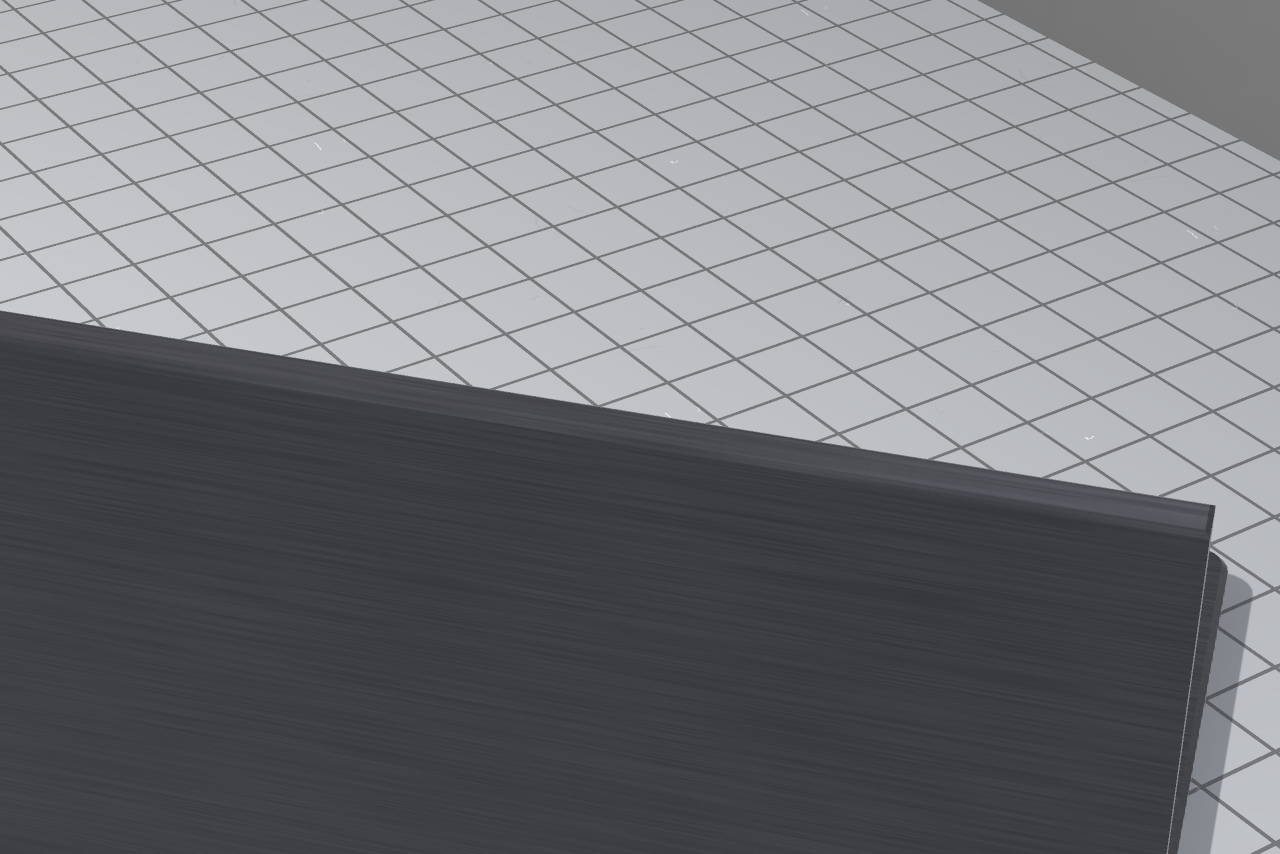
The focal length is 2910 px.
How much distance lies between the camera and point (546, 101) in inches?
44.65

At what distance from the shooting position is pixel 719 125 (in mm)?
1119

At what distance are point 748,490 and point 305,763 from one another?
0.16m

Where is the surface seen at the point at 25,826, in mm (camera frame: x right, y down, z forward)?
(-150, 97, 708)

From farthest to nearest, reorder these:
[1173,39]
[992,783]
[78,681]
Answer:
[1173,39], [78,681], [992,783]

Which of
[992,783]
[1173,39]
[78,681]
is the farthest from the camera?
[1173,39]

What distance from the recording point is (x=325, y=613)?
60.5 cm

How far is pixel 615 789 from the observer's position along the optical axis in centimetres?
62.6

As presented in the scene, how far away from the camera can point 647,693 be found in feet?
1.95

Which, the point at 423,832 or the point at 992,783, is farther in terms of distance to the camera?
the point at 423,832

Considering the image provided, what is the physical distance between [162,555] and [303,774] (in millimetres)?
76

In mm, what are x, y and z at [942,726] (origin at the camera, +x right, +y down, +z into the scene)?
(60, 59, 577)

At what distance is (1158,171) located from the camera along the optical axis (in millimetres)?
1093

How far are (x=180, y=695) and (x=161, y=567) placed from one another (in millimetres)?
47

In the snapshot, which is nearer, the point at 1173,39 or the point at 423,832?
the point at 423,832

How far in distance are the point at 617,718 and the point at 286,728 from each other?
8.3 cm

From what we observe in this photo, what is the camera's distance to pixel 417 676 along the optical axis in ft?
2.01

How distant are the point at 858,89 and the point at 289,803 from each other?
55.5 centimetres

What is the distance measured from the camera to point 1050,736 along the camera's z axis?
570 mm

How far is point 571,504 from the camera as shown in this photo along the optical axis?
0.56m

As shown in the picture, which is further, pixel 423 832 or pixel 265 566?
pixel 423 832

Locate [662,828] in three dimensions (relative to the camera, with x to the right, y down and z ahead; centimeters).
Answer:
(0.5, 8.7, 63.3)

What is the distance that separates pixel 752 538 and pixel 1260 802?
0.28m
